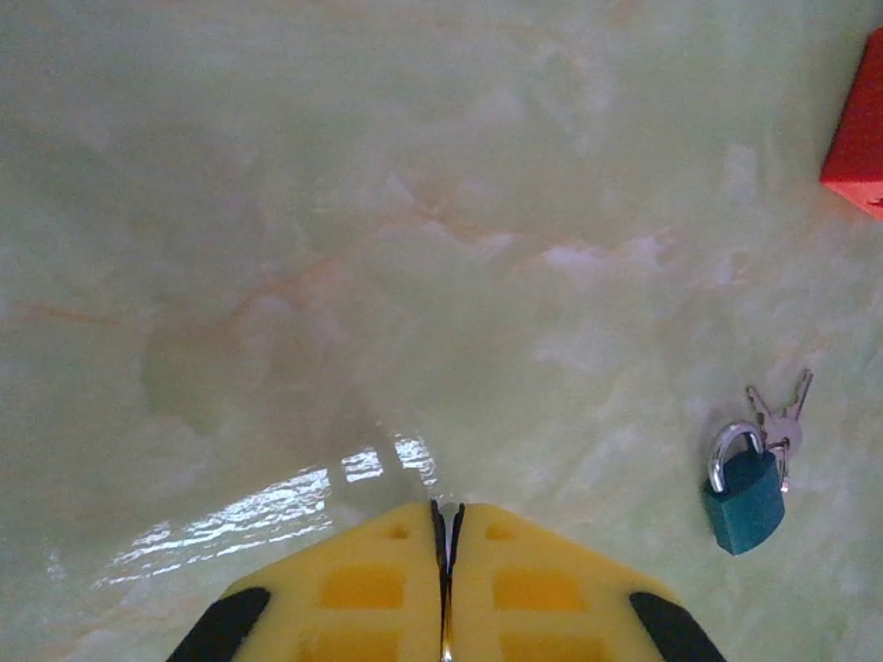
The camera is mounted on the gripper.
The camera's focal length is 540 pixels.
Q: How wide should I open the fingers to get around the padlock @ column 742, row 486?
(A) 1.3cm
(B) 4.5cm
(C) 0.7cm
(D) 2.5cm
A: D
